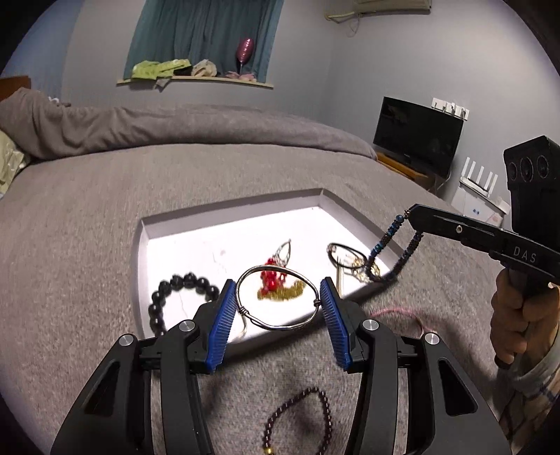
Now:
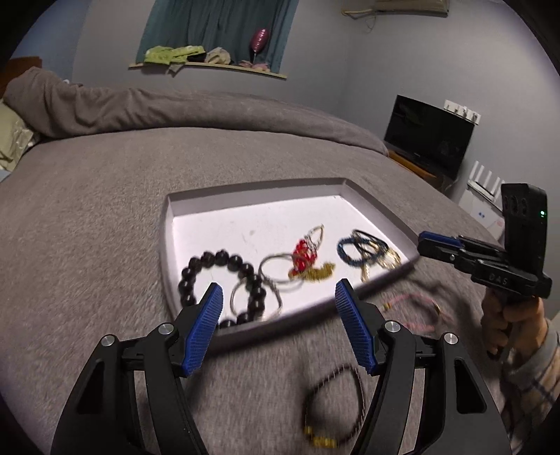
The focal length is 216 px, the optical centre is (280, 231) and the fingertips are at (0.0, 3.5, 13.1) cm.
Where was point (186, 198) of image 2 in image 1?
[160, 221]
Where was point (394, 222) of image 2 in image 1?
[375, 232]
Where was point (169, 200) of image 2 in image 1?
[143, 224]
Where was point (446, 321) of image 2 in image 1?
[429, 331]
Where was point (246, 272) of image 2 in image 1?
[211, 294]
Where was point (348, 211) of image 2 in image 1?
[326, 223]
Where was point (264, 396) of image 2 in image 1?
[225, 417]
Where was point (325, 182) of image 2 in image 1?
[301, 194]
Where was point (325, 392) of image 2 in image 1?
[289, 415]
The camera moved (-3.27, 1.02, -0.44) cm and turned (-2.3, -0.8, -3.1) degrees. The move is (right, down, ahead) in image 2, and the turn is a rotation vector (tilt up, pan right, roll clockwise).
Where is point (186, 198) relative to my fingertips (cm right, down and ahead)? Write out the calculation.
Match in image 1: (160, 221)
Lens distortion: too large to triangulate
Depth ~ 25.2 cm
Right of the camera ~ -11.9 cm
Down from the camera ~ -4.2 cm
From the fingertips = (right, down, depth) - fingertips = (-11.9, -4.2, 25.2) - (0.0, 3.5, 13.1) = (-11.9, -7.7, 12.1) cm
Between the fingers? no
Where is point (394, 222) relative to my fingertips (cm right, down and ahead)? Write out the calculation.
Match in image 1: (375, 232)
Lens distortion: too large to triangulate
Depth ~ 28.7 cm
Right of the camera ~ 16.9 cm
Down from the camera ~ -1.3 cm
From the fingertips = (right, down, depth) - fingertips = (16.9, -1.3, 28.7) - (0.0, 3.5, 13.1) = (16.9, -4.8, 15.6) cm
Between the fingers? no
